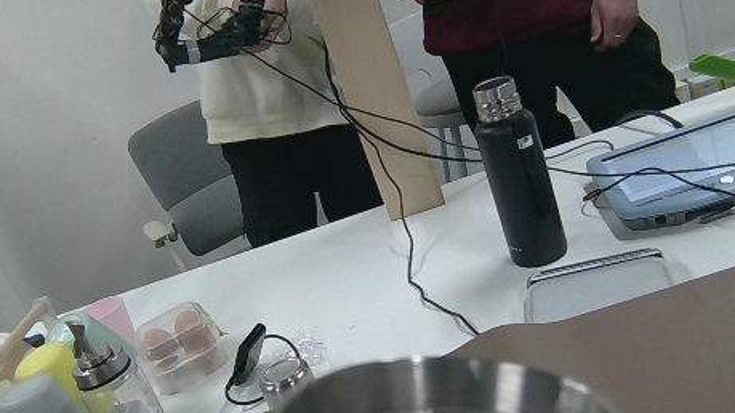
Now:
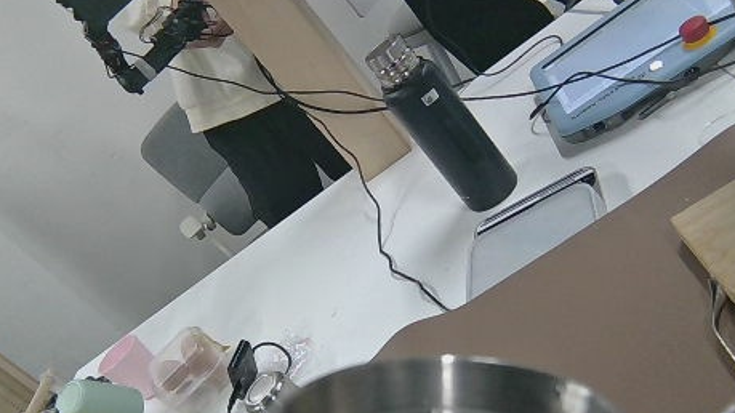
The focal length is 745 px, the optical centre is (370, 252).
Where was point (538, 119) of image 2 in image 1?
[590, 203]
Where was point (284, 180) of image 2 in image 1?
[281, 206]
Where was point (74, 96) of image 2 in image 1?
[76, 71]
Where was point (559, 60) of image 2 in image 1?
[618, 158]
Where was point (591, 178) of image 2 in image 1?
[660, 257]
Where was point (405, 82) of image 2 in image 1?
[505, 121]
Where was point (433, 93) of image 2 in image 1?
[528, 139]
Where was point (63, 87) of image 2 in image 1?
[68, 58]
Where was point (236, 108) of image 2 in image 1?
[267, 127]
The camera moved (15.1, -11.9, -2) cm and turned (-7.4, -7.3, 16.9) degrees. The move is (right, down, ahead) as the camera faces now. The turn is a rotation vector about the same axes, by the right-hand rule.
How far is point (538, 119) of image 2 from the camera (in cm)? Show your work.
Match in image 1: (590, 203)
Lens distortion: small
Without the rotation = (590, 203) rotated by (7.4, 7.3, -16.9) degrees = (662, 20)
Shift in x = 662 - 538 = 124 px
Pixels from centre = 662 - 370 = 292 px
Depth = (focal length * move right - pixels from centre * move ahead) / shift = (745 * 15.1 - 292 * (-2)) / 124 = (11249.5 - (-584)) / 124 = 11833.5 / 124 = 95.4 cm
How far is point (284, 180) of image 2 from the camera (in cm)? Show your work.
Match in image 1: (281, 206)
Lens distortion: small
Without the rotation = (281, 206) rotated by (7.4, 7.3, -16.9) degrees = (351, 124)
Shift in x = 351 - 284 = 67 px
Pixels from centre = 351 - 370 = -19 px
Depth = (focal length * move right - pixels from centre * move ahead) / shift = (745 * 15.1 - (-19) * (-2)) / 67 = (11249.5 - 38) / 67 = 11211.5 / 67 = 167.3 cm
